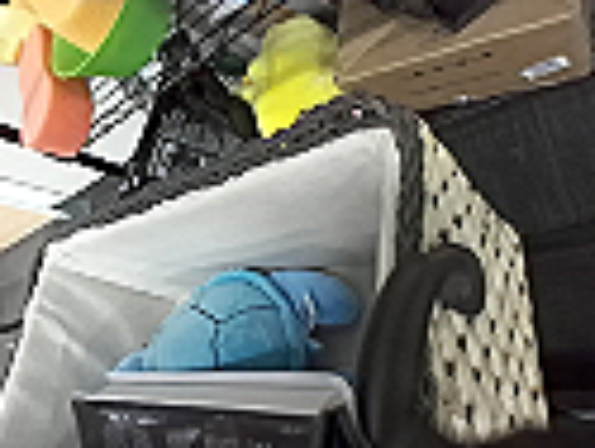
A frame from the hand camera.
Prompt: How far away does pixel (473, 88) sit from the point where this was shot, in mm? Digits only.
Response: 622

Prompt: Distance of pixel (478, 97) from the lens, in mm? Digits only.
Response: 644

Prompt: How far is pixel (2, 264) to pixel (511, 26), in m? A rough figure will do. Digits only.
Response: 2.62

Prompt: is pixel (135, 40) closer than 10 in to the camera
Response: nope

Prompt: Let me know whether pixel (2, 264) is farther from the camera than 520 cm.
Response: nope

